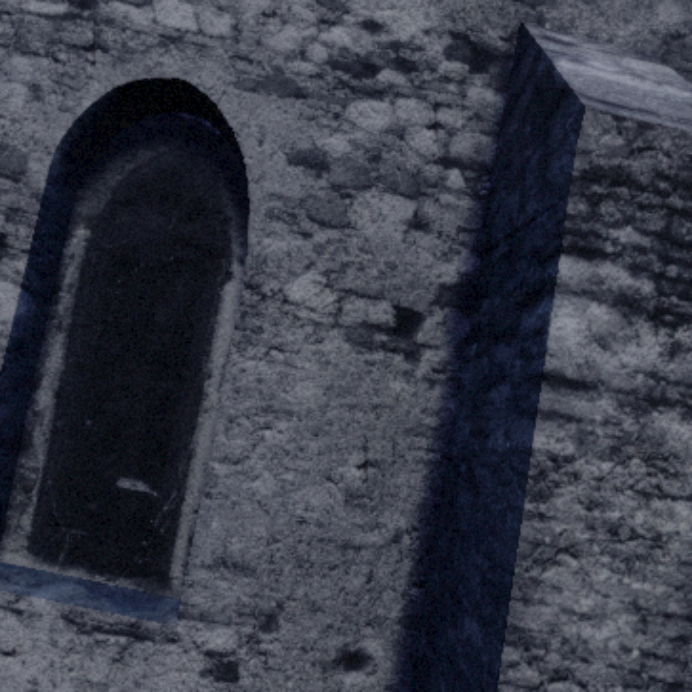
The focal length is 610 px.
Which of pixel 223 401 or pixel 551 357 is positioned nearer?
pixel 551 357

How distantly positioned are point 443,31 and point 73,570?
11.5 feet

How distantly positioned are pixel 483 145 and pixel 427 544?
2.07m

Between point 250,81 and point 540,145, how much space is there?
154 centimetres

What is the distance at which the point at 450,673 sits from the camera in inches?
93.0

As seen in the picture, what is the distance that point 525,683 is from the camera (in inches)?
75.1

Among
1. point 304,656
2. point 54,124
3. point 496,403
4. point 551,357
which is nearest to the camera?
point 551,357

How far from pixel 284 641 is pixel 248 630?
0.19 m

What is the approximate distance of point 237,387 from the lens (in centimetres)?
303

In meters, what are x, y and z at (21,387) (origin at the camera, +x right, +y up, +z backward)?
(-1.74, -0.23, -3.20)

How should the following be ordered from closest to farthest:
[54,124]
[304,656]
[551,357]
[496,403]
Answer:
[551,357] < [496,403] < [304,656] < [54,124]

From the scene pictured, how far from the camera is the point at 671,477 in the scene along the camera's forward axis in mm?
2052

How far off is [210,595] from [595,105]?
265 centimetres

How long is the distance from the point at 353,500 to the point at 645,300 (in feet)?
5.31

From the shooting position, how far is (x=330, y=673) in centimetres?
291

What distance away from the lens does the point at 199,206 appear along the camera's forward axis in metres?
3.50

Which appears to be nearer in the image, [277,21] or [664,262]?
[664,262]

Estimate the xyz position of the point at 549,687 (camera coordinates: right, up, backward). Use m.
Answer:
(0.65, -1.10, -1.91)

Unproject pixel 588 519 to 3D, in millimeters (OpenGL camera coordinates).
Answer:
(796, -580, -2006)

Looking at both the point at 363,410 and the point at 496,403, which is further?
the point at 363,410

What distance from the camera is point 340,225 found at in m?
3.17

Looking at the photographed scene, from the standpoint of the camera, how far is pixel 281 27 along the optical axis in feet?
10.7

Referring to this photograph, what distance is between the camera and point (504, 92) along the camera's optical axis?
3.32 m
